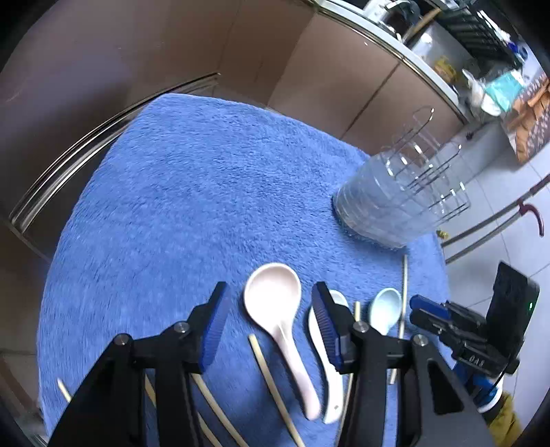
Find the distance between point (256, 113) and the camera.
Looking through the camera, point (256, 113) is about 30.7 centimeters away.

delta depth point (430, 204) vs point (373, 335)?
Behind point (373, 335), at a greater camera distance, sits point (430, 204), by 12.0 centimeters.

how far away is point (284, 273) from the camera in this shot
Point (284, 273) is at a depth of 17.9 centimeters.

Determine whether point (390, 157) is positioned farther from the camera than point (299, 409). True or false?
true

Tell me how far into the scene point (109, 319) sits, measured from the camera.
The camera sees point (109, 319) at a depth of 12.0 centimeters.

